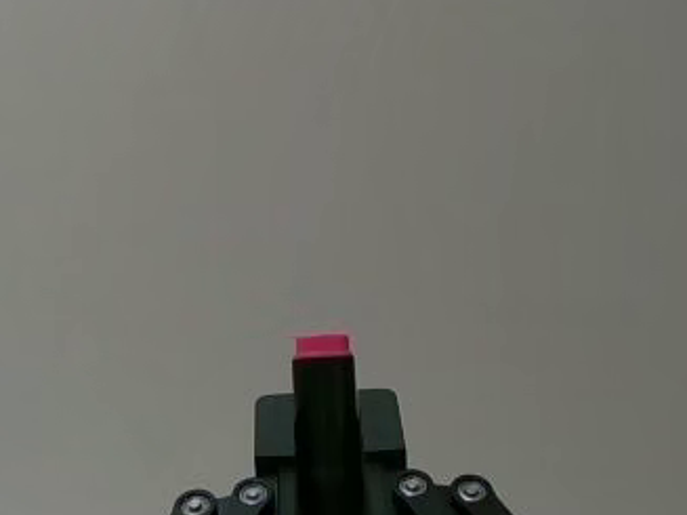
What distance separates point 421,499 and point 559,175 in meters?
0.187

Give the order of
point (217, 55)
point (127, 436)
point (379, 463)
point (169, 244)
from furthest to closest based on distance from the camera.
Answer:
point (127, 436), point (169, 244), point (217, 55), point (379, 463)

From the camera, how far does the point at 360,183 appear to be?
1.051 ft

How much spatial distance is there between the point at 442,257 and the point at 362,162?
0.159 ft

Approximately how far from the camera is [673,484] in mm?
347

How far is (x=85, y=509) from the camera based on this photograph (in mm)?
427

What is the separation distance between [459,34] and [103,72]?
14.1cm

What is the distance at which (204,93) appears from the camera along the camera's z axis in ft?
1.043

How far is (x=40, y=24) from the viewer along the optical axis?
0.319m

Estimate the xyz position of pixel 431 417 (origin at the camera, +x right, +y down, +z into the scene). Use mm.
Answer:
(37, 66, 359)

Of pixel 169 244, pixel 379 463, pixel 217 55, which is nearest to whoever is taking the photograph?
pixel 379 463

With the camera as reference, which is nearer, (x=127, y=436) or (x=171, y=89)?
(x=171, y=89)

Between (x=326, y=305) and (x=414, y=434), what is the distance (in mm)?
69

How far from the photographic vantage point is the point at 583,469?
0.353 metres

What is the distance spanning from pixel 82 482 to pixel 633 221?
290 mm

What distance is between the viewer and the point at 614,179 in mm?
299

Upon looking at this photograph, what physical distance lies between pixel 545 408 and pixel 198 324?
0.489 ft

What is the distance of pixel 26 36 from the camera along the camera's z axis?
0.323 m

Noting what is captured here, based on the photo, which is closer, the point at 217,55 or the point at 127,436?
the point at 217,55

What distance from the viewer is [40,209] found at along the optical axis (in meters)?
0.357

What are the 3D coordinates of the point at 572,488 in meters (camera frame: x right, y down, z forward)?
(0.095, 0.095, 0.359)

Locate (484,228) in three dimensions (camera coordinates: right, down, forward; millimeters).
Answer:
(53, -12, 317)

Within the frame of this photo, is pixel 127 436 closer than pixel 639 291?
No
